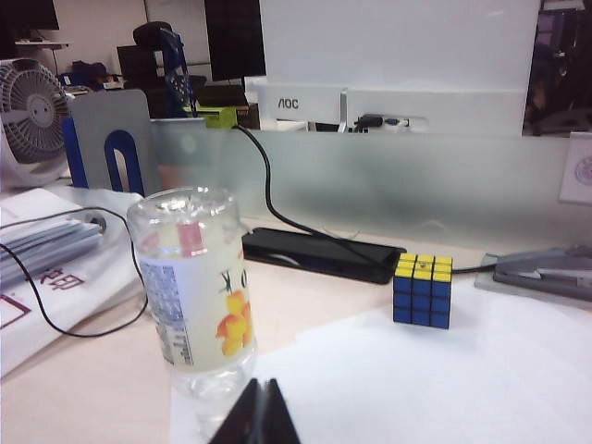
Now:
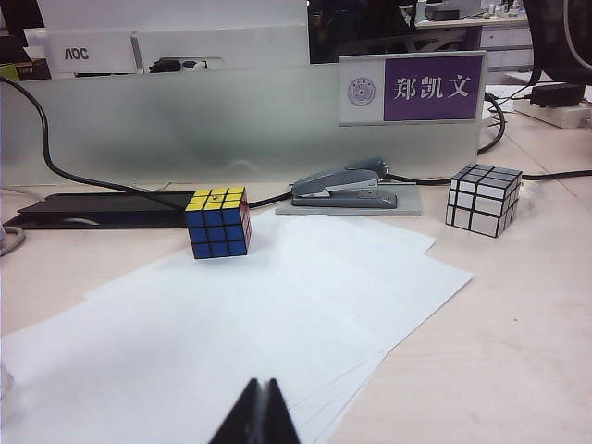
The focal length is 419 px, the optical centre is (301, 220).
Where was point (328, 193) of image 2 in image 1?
[539, 275]
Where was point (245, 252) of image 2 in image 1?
[446, 327]
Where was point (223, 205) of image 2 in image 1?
[433, 276]
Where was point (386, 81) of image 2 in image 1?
out of view
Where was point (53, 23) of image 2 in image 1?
[273, 76]
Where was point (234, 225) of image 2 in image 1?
[441, 297]
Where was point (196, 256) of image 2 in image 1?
[395, 319]
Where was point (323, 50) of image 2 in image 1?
[539, 117]
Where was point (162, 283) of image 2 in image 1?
[364, 341]
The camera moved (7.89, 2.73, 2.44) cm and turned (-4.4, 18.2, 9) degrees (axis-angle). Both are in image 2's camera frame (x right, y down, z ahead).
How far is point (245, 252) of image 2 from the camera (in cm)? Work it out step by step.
Same point in image 1: (446, 327)
Lens distortion: small
Corrected for the turn = (446, 327) rotated by (4.4, -18.2, -9) degrees = (318, 276)
Parallax in x = 318 - 245 = 73 px
Pixels from centre = 318 - 301 = 17 px
Depth = (focal length · move right - pixels from centre · move ahead) / parallax = (419 · 7.89 - 17 · 2.44) / 73 = (3305.91 - 41.48) / 73 = 3264.43 / 73 = 44.7 cm
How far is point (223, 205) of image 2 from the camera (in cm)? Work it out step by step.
Same point in image 1: (433, 276)
Lens distortion: small
Corrected for the turn = (433, 276) rotated by (4.4, -18.2, -9) degrees = (300, 231)
Parallax in x = 300 - 223 = 77 px
Pixels from centre = 300 - 301 = -1 px
Depth = (focal length · move right - pixels from centre · move ahead) / parallax = (419 · 7.89 - (-1) · 2.44) / 77 = (3305.91 - (-2.44)) / 77 = 3308.35 / 77 = 43.0 cm
